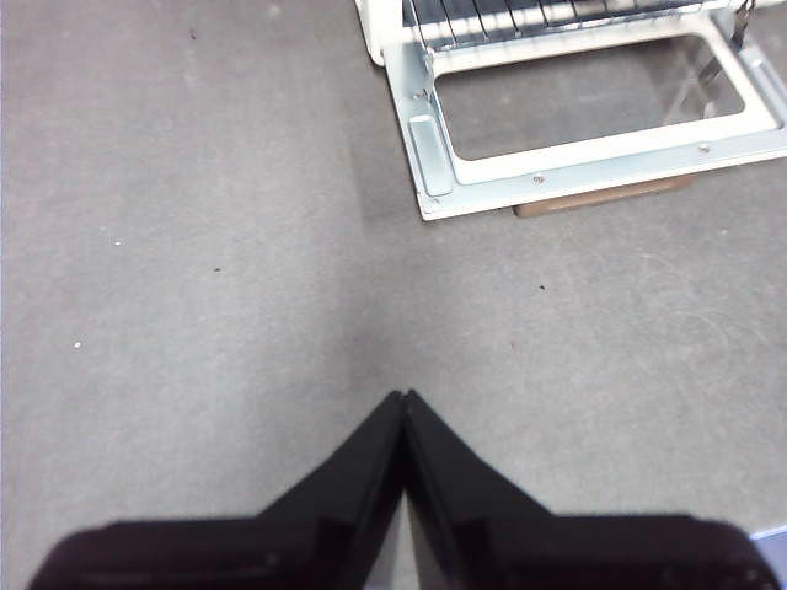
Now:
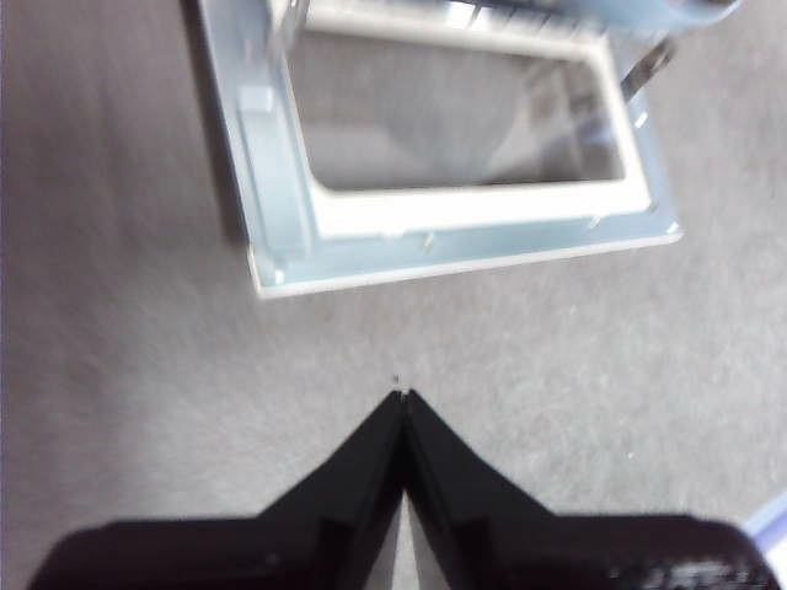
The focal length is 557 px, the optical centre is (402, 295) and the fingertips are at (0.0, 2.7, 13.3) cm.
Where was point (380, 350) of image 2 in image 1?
[528, 269]
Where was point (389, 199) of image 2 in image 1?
[511, 157]
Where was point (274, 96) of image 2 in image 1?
[431, 114]
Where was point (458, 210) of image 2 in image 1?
[569, 155]
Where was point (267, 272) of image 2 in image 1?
[427, 206]
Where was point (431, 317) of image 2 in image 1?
[570, 245]
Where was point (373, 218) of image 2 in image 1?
[500, 170]
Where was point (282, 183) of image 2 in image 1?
[436, 160]
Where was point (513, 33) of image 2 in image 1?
[612, 33]
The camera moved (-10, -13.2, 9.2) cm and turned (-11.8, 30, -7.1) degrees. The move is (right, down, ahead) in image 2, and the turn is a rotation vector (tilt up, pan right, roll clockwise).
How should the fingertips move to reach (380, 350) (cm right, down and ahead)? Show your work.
Match in image 1: (528, 269)
Lens distortion: small
Corrected for the turn = (528, 269) rotated by (11.8, -30, 7.1) degrees = (238, 145)
Shift in y = 145 − 350 = -205 px
Pixels from centre = 145 − 295 = -150 px
Depth = (focal length × move down − pixels from centre × move ahead) ÷ shift = (557 × (-13.2) − (-150) × 9.2) ÷ (-205) = (-7352.4 − (-1380)) ÷ (-205) = -5972.4 ÷ (-205) = 29.1 cm
Right of the camera = (x − centre x) × depth ÷ focal length = (380 − 402) × 29.1 ÷ 557 = -1.1 cm
Down from the camera = (y − centre y) × depth ÷ focal length = (350 − 295) × 29.1 ÷ 557 = 2.9 cm
From the fingertips = (right, down, depth) − fingertips = (-1.1, 2.9, 29.1) − (0.0, 2.7, 13.3) = (-1.1, 0.2, 15.8) cm
Would closing now pinch that exact spot? no
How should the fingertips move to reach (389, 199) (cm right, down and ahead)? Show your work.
Match in image 1: (511, 157)
Lens distortion: small
Corrected for the turn = (511, 157) rotated by (11.8, -30, 7.1) degrees = (234, 15)
Shift in y = 15 − 199 = -184 px
Pixels from centre = 15 − 295 = -280 px
Depth = (focal length × move down − pixels from centre × move ahead) ÷ shift = (557 × (-13.2) − (-280) × 9.2) ÷ (-184) = (-7352.4 − (-2576)) ÷ (-184) = -4776.4 ÷ (-184) = 26.0 cm
Right of the camera = (x − centre x) × depth ÷ focal length = (389 − 402) × 26.0 ÷ 557 = -0.6 cm
Down from the camera = (y − centre y) × depth ÷ focal length = (199 − 295) × 26.0 ÷ 557 = -4.5 cm
From the fingertips = (right, down, depth) − fingertips = (-0.6, -4.5, 26.0) − (0.0, 2.7, 13.3) = (-0.6, -7.2, 12.7) cm
Would closing now pinch that exact spot? no
